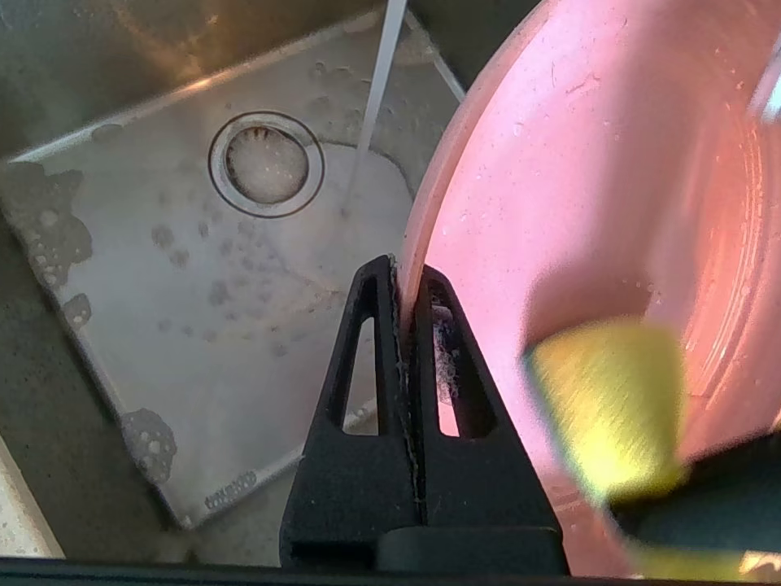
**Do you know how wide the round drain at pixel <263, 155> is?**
11.6 centimetres, roughly.

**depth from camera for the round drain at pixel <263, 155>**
Somewhere near 54.6 centimetres.

